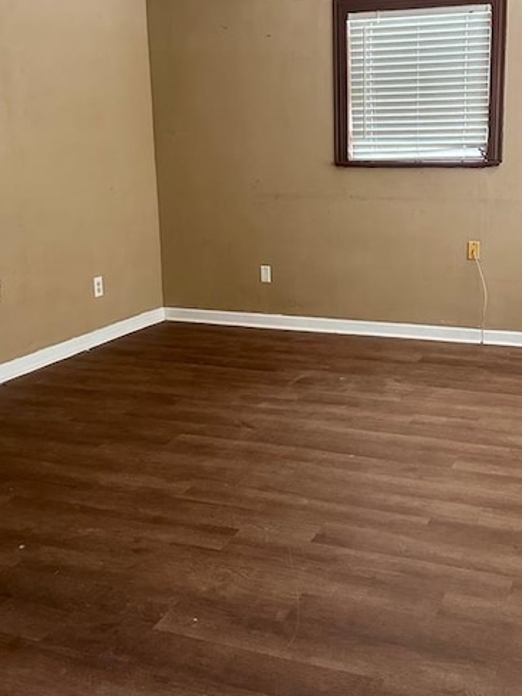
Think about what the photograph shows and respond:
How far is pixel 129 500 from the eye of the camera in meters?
3.05

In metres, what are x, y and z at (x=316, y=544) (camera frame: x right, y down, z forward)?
(0.19, 0.65, 2.68)

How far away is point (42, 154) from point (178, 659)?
10.8 feet

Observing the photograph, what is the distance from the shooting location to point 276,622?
2.28m

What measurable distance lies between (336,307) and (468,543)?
2.84 m

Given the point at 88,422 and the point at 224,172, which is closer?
the point at 88,422

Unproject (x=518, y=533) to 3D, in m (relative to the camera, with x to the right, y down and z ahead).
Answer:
(0.87, 0.62, 2.67)

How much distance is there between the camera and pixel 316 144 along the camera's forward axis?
5.09 metres

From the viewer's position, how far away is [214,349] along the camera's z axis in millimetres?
5030

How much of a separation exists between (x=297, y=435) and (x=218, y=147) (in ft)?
8.38

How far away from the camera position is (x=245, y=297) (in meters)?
5.57

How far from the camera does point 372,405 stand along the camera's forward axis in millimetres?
3932

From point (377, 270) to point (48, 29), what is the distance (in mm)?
2460

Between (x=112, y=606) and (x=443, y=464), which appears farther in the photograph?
(x=443, y=464)

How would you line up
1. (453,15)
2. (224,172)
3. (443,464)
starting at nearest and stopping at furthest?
(443,464) → (453,15) → (224,172)

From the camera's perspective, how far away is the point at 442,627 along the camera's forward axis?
222cm

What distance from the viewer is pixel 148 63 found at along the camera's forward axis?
213 inches

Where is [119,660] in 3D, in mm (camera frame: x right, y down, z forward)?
(-365, 814, 2162)

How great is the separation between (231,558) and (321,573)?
30 centimetres

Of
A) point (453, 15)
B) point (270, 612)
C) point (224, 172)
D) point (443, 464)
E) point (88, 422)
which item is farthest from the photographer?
point (224, 172)

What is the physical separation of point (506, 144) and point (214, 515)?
9.75 feet

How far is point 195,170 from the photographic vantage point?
549 centimetres
